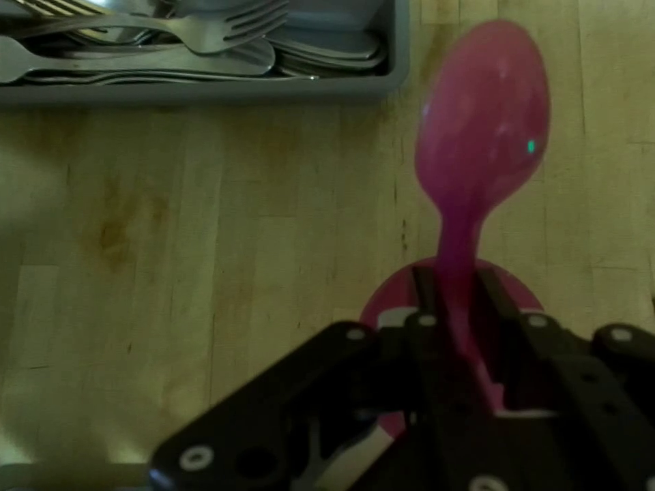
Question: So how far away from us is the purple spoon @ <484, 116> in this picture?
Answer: 14.4 centimetres.

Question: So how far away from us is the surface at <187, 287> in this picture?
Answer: 29.2 centimetres.

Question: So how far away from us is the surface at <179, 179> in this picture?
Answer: 30.5 centimetres.

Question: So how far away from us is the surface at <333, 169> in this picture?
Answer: 29.3 centimetres.

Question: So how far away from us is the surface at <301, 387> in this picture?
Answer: 10.0 centimetres.

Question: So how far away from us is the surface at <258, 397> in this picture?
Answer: 9.8 centimetres.

